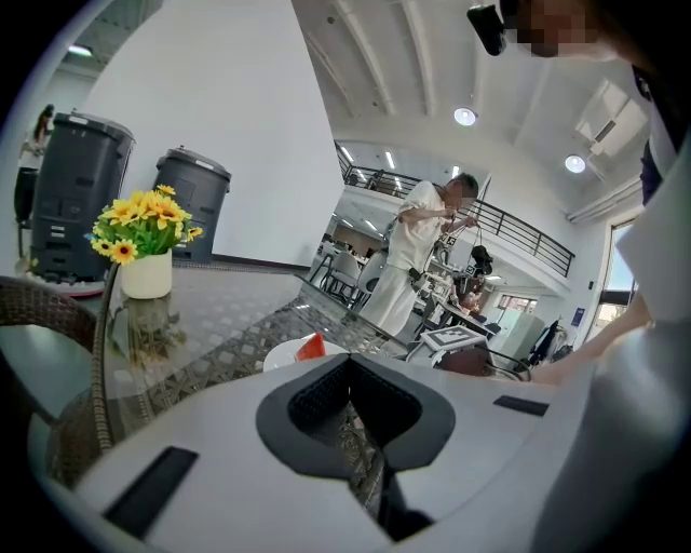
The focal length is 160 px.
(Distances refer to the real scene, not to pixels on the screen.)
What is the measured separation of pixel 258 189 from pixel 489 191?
5.775 meters

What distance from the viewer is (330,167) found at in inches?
101.76

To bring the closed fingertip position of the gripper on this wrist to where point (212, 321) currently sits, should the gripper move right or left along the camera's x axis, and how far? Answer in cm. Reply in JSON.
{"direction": "left", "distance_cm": 25.4}

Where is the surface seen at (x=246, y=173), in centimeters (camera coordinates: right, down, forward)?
(-116.1, -117.2, 152.3)

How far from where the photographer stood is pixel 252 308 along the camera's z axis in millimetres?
339

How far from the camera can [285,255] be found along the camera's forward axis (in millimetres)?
2744

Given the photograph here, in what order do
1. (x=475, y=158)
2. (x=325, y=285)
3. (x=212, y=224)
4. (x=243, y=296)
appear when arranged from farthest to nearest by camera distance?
(x=475, y=158) > (x=325, y=285) > (x=212, y=224) > (x=243, y=296)

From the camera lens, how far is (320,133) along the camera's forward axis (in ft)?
6.554

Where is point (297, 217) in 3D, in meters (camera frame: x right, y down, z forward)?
(-0.827, -0.948, 2.547)

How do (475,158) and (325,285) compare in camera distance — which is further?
(475,158)

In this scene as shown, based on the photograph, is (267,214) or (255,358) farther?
(267,214)

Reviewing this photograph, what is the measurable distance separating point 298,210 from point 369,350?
8.447 ft

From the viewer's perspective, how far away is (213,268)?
39.9 cm

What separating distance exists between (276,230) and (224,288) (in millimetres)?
2260

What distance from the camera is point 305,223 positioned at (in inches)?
108.17

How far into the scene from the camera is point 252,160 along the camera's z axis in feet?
4.865

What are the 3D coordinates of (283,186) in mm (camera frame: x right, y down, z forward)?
(-896, -1241, 2030)

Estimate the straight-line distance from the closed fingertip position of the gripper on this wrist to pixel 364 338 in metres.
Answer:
0.369

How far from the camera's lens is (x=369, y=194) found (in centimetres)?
468.9

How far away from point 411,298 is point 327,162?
261.5 centimetres

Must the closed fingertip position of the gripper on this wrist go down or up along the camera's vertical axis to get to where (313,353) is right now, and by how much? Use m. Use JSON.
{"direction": "down", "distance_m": 0.069}

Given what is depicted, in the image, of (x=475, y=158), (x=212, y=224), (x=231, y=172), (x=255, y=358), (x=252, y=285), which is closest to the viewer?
(x=255, y=358)

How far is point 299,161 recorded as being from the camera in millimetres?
2007

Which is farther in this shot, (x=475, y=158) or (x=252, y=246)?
(x=475, y=158)

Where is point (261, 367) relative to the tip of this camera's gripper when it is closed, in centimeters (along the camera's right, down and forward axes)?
(-14.1, 9.1, 10.7)

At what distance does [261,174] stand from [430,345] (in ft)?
7.579

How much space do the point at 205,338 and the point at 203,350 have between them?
26mm
